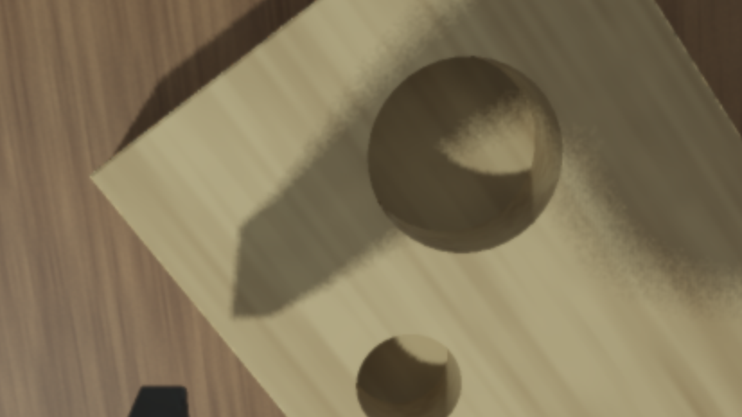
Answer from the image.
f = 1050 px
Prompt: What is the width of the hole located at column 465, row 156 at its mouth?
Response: Around 3.3 cm

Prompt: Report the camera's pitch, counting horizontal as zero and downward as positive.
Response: Around 79°

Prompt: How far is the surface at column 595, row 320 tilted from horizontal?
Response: Around 0°

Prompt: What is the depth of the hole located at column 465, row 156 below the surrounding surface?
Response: Around 2.0 cm

